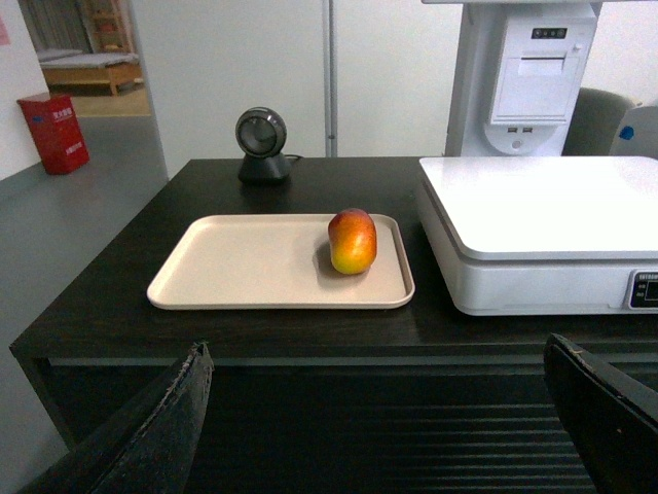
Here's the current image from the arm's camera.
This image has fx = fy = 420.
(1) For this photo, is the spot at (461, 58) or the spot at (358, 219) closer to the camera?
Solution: spot at (358, 219)
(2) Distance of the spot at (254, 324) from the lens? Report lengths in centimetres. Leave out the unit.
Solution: 42.9
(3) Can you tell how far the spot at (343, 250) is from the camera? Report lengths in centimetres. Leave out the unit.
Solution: 47.5
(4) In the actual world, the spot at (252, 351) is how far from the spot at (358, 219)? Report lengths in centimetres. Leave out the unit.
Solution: 20.2
